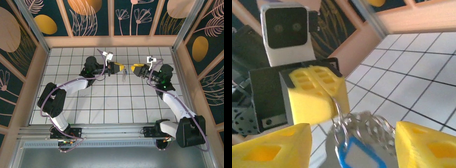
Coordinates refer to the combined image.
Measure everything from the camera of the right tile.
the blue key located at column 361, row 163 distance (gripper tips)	4.9 centimetres.
